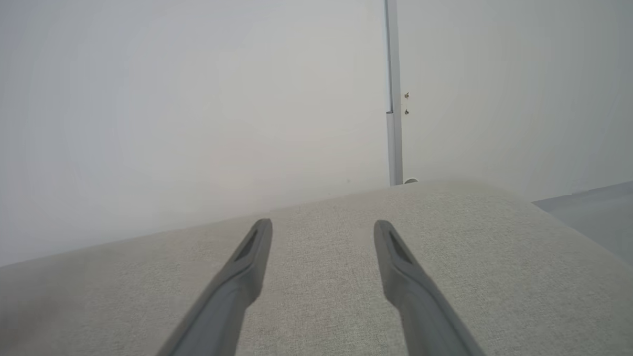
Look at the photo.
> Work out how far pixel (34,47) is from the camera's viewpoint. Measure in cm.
45.2 centimeters
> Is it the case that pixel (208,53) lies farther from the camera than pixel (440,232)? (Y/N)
Y
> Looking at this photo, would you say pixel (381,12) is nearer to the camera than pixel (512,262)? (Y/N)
N
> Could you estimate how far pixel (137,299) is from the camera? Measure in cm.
29.3 centimeters
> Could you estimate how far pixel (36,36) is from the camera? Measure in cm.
44.7 centimeters
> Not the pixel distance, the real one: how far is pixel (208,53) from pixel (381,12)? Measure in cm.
35.2 centimeters
